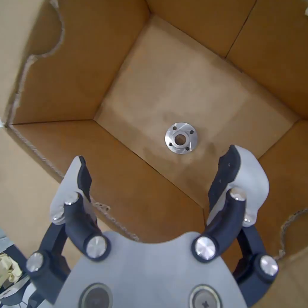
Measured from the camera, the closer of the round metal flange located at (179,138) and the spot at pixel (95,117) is the round metal flange located at (179,138).
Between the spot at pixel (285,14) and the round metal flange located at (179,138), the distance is 0.190 m.
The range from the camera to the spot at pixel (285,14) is 0.082 m.
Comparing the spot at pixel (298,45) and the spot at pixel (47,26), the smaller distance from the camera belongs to the spot at pixel (298,45).
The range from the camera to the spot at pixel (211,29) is 0.160 m.
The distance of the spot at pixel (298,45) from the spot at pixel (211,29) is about 0.103 m.
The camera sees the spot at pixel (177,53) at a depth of 0.224 m.
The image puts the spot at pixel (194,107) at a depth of 0.238 m.
